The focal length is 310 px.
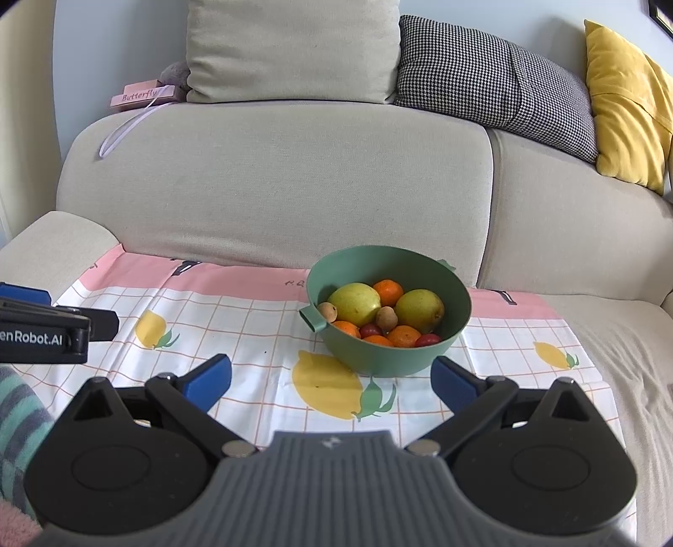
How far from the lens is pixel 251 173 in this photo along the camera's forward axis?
0.507 meters

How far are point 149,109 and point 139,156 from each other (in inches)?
4.63

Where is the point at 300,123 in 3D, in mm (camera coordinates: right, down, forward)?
(-56, -273, 494)

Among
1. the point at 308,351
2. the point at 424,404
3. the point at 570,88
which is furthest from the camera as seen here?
the point at 570,88

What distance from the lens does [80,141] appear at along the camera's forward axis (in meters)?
0.508

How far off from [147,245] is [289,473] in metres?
0.639

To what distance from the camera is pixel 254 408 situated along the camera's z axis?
1.005 ft

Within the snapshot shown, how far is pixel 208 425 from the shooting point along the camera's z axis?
64mm

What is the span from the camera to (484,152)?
1.644ft

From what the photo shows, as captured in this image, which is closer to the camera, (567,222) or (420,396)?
(420,396)

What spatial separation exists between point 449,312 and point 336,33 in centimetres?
51.2

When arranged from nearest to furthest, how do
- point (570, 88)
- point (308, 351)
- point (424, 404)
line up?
point (424, 404), point (308, 351), point (570, 88)

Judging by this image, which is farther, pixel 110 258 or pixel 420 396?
pixel 110 258

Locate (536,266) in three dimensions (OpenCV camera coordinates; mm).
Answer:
(405, -32, 537)

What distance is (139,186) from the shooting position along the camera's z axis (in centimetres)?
51.8

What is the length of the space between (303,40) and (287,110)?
146 millimetres

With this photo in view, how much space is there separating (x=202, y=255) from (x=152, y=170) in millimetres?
200

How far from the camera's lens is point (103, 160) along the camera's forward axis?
1.650 ft

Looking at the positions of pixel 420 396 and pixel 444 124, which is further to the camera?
pixel 444 124

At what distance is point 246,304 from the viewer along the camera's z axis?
0.437 meters

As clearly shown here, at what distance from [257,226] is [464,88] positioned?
46.2 cm

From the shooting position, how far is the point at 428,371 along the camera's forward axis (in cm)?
35.2

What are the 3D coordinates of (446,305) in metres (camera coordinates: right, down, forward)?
(0.145, 0.029, 0.387)
